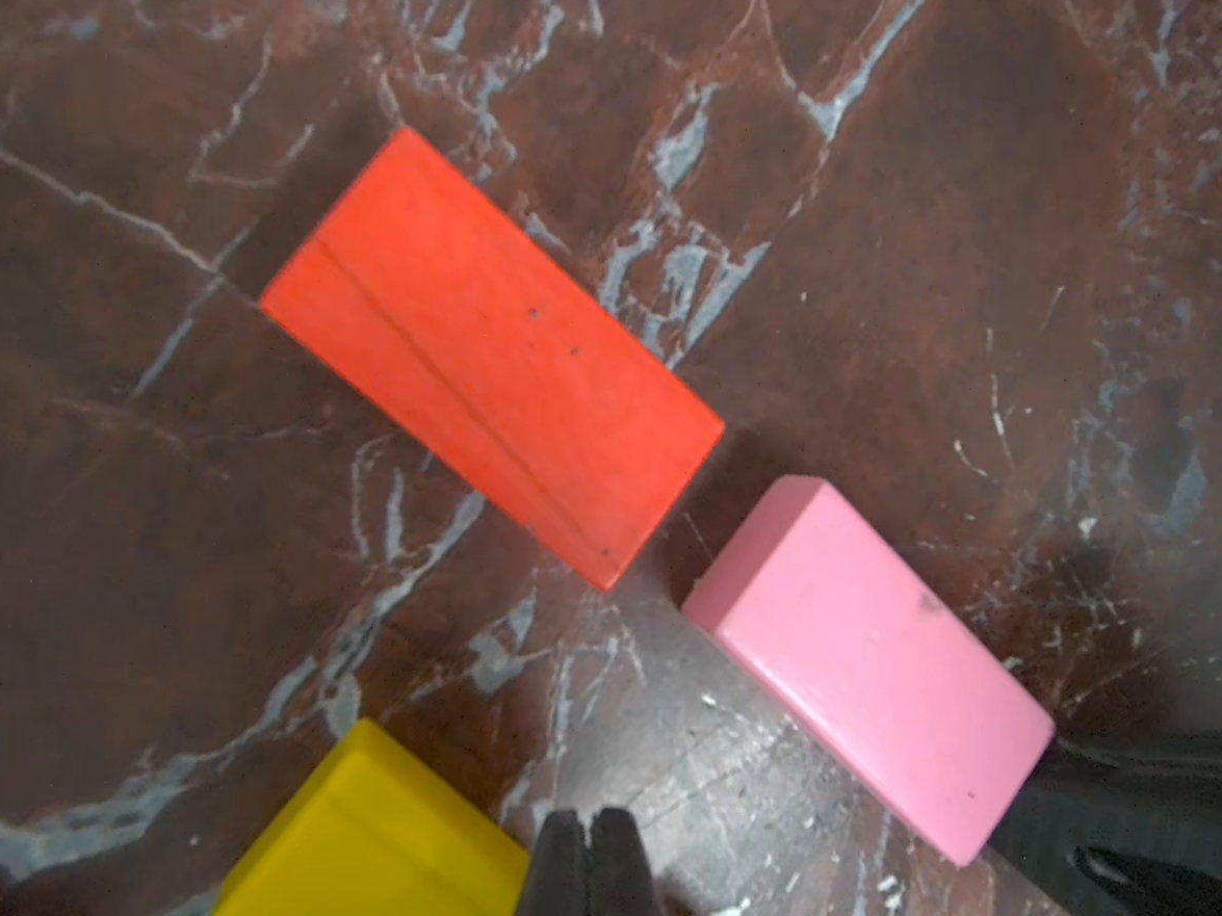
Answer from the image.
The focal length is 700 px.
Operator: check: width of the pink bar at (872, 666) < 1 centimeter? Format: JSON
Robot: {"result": false}
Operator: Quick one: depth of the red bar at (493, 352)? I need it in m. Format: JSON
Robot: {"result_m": 0.095}
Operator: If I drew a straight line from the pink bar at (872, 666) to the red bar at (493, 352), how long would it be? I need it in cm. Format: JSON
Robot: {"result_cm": 7.4}
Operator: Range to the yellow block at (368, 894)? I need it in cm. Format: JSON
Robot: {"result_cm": 9.4}
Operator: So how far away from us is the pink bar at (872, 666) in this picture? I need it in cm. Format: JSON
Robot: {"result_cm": 11.0}
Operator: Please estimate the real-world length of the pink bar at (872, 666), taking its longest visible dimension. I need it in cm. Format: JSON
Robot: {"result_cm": 6.3}
